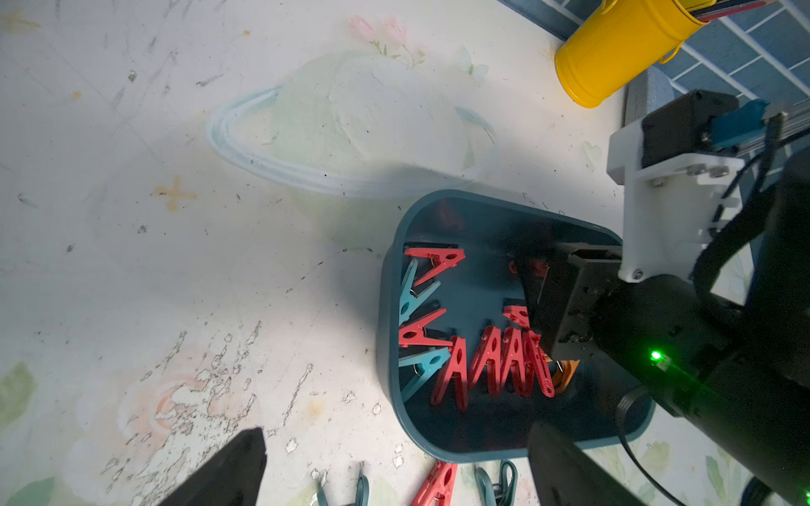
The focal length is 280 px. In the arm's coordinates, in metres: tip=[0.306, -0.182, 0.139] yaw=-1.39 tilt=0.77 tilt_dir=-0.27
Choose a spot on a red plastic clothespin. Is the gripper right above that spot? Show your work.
Red plastic clothespin: at (487, 353)
Spot straight below the gripper: (330, 376)
Gap right in the picture ≈ 0.129 m
Gap up in the picture ≈ 0.012 m
Picture right, in the arm's axes = (cos(yaw), sin(yaw)) = (cos(-1.39), sin(-1.39)) = (0.180, -0.984)
Picture up, in the arm's axes = (-sin(yaw), cos(yaw)) = (0.984, 0.180)
Move = gap right × picture right + gap up × picture up = 0.129 × (0.180, -0.984) + 0.012 × (0.984, 0.180) = (0.035, -0.125) m
New position = tip + move = (0.306, -0.182) + (0.035, -0.125) = (0.341, -0.307) m
Length of the move = √(0.035² + (-0.125)²) = 0.130 m
Lined up (within 0.02 m)? 0.130 ≥ 0.02, so no
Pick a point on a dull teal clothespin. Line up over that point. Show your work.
Dull teal clothespin: at (428, 361)
Spot straight below the gripper: (330, 376)
Gap right in the picture ≈ 0.074 m
Gap up in the picture ≈ 0.009 m
Picture right, in the arm's axes = (cos(yaw), sin(yaw)) = (cos(-1.39), sin(-1.39)) = (0.180, -0.984)
Picture up, in the arm's axes = (-sin(yaw), cos(yaw)) = (0.984, 0.180)
Move = gap right × picture right + gap up × picture up = 0.074 × (0.180, -0.984) + 0.009 × (0.984, 0.180) = (0.022, -0.071) m
New position = tip + move = (0.306, -0.182) + (0.022, -0.071) = (0.328, -0.253) m
Length of the move = √(0.022² + (-0.071)²) = 0.074 m
Already lined up (within 0.02 m)? 0.074 ≥ 0.02, so no
